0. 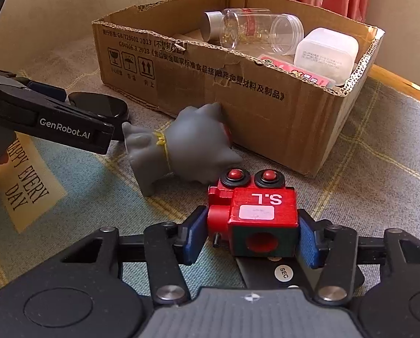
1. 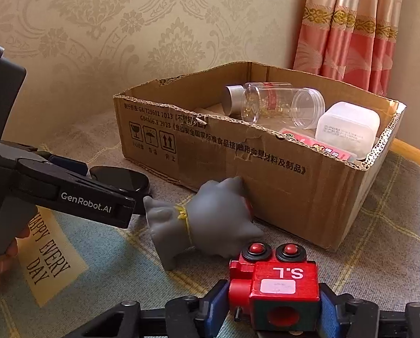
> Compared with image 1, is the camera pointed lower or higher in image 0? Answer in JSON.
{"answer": "lower"}
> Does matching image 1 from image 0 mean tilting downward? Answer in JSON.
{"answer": "no"}
